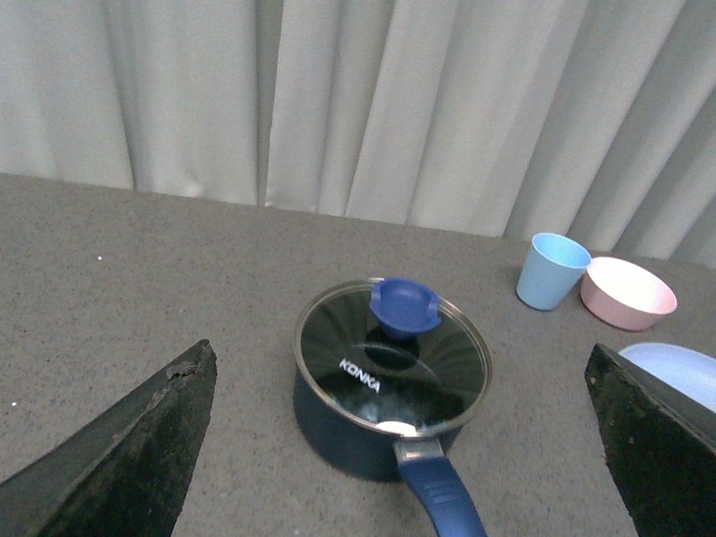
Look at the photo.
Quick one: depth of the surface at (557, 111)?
64.1 centimetres
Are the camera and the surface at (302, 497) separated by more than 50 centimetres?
no
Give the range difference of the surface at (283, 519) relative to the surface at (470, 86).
-26.0 centimetres
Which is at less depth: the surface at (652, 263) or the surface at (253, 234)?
the surface at (253, 234)
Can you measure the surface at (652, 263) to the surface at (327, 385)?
69.0 centimetres
